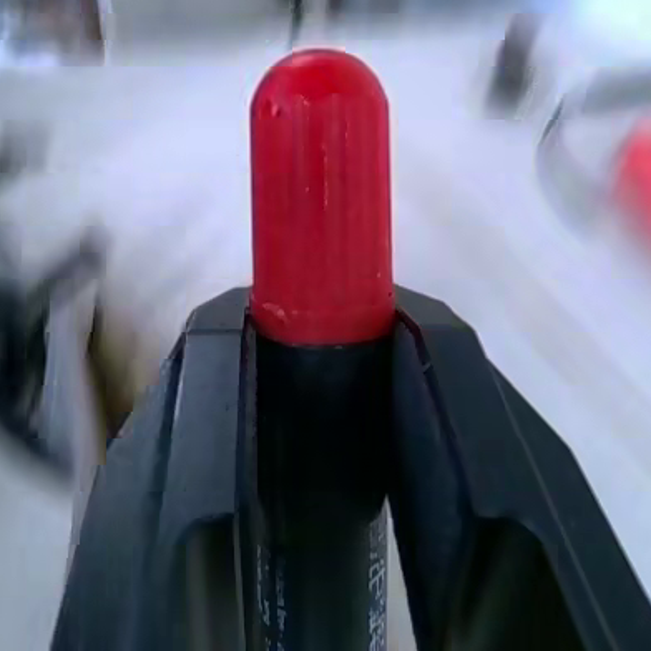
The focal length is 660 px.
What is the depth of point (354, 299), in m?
0.08
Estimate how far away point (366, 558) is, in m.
0.09
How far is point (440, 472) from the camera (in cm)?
6.3
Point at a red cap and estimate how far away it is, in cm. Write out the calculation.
Pixel: (319, 186)
Endpoints: (319, 50), (322, 344)
Apparent size = sqrt((322 - 319)^2 + (344 - 50)^2) = 294 px
Actual size: about 3.5 cm
Distance from the camera = focal length * actual size / apparent size = 660 * 3.5 / 294 = 7.9 cm
